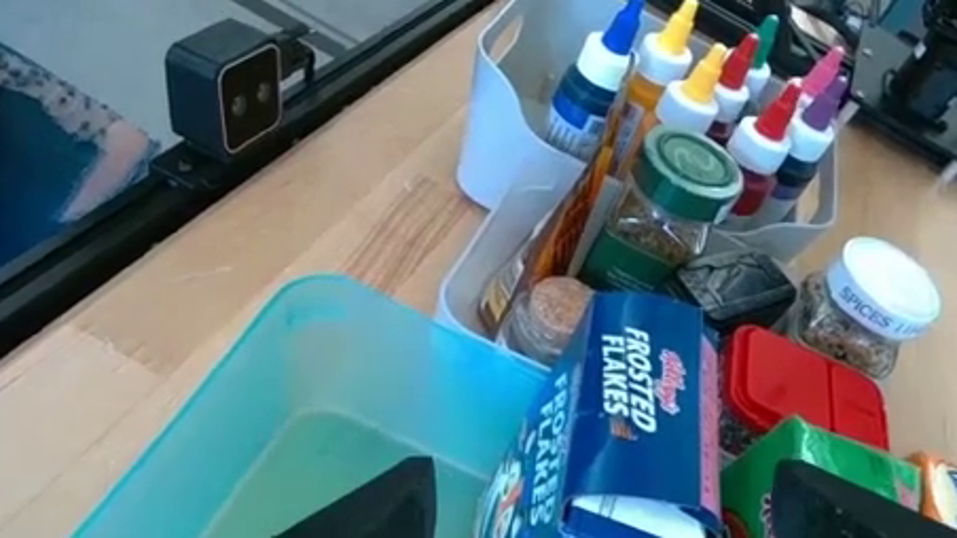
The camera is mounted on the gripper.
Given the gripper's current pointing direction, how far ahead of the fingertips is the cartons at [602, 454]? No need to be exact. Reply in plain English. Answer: About 0.04 m, forward only.
